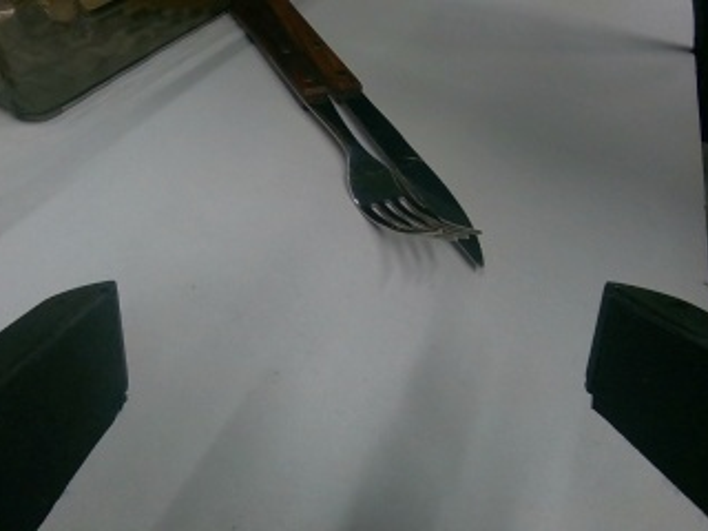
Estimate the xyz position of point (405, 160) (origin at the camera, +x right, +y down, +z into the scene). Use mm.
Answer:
(21, -44, 204)

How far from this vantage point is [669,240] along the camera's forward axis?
0.211 meters

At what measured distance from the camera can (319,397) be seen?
13.8 cm

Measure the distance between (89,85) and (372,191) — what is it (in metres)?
0.131

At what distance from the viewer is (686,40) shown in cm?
35.2

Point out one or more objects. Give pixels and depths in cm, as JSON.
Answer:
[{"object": "fork", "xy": [386, 189], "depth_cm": 19.3}, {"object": "knife", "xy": [419, 175], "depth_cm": 20.0}]

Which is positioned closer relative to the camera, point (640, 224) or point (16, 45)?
point (16, 45)

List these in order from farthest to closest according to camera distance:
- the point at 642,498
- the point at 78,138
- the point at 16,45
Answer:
the point at 78,138 > the point at 16,45 > the point at 642,498

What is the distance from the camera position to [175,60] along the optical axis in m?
0.229

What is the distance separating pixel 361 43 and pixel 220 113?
0.352ft

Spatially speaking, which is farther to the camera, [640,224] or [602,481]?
[640,224]

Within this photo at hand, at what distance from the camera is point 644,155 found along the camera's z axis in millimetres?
249

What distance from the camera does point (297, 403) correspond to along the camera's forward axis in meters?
0.136

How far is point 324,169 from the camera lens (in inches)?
7.88

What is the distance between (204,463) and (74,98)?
163 millimetres

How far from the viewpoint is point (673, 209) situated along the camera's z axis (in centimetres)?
22.6

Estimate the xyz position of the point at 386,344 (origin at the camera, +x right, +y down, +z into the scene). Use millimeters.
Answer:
(10, 25, 154)

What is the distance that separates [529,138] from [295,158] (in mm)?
119
